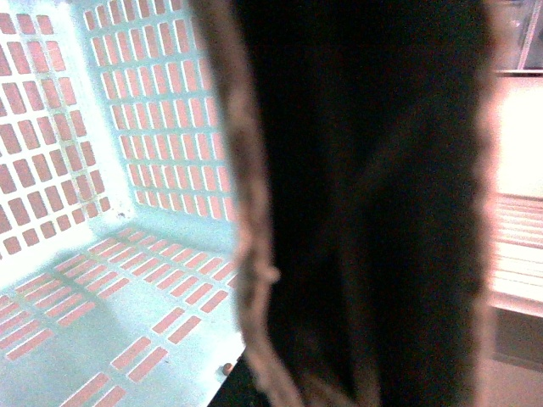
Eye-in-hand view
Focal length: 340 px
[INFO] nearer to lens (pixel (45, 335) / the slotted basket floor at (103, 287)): pixel (45, 335)
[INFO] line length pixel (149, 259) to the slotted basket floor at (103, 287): 4 cm
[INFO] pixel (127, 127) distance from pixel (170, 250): 11 cm
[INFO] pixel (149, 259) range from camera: 29 cm
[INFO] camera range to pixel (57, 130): 28 cm
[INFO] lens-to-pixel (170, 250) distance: 30 cm
